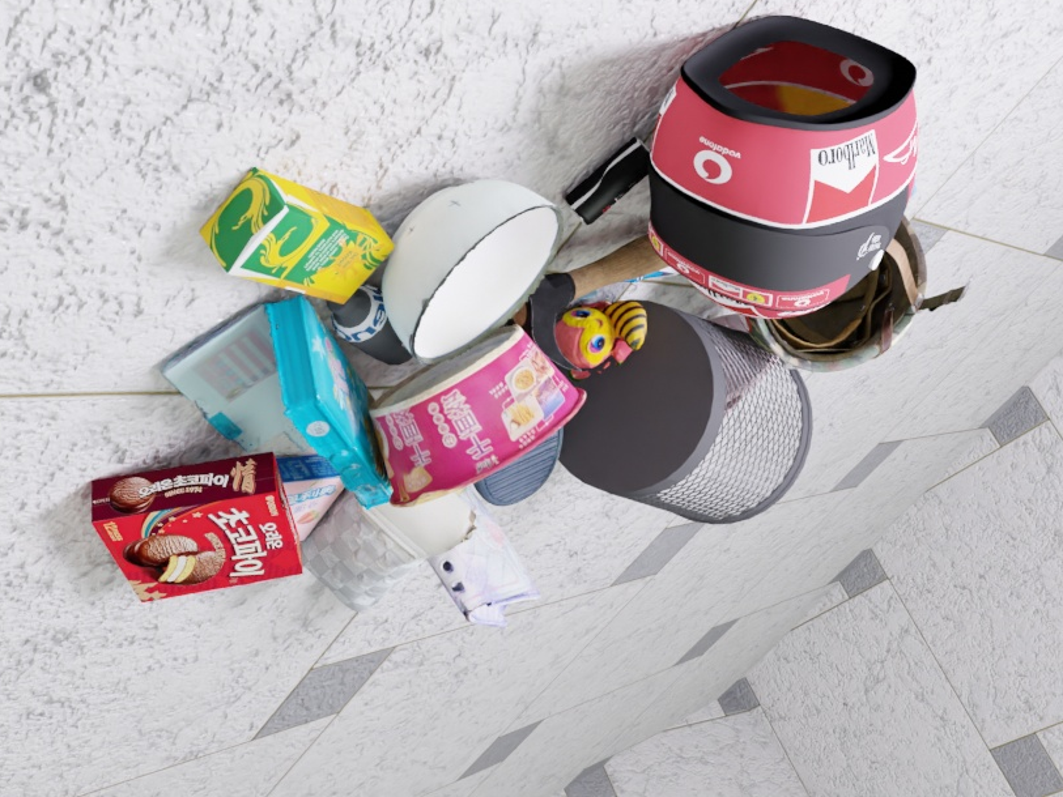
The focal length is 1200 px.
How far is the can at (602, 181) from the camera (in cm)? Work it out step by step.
Opposite edges: (574, 211), (648, 148)
True size ≈ 8.1 cm
Size in the image = sqrt((648 - 574)^2 + (211 - 148)^2) = 97 px
Distance = focal length * true size / size in the image = 1200 * 8.1 / 97 = 100.2 cm
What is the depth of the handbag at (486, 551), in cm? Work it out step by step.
Opposite edges: (464, 489), (534, 599)
True size ≈ 13.4 cm
Size in the image = sqrt((534 - 464)^2 + (599 - 489)^2) = 130 px
Distance = focal length * true size / size in the image = 1200 * 13.4 / 130 = 123.7 cm
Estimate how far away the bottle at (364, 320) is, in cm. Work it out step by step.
Opposite edges: (363, 285), (402, 363)
True size ≈ 6.7 cm
Size in the image = sqrt((402 - 363)^2 + (363 - 285)^2) = 87 px
Distance = focal length * true size / size in the image = 1200 * 6.7 / 87 = 92.4 cm
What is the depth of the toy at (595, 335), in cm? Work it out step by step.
Opposite edges: (553, 333), (646, 333)
True size ≈ 8.8 cm
Size in the image = 646 - 553 = 93 px
Distance = focal length * true size / size in the image = 1200 * 8.8 / 93 = 113.5 cm
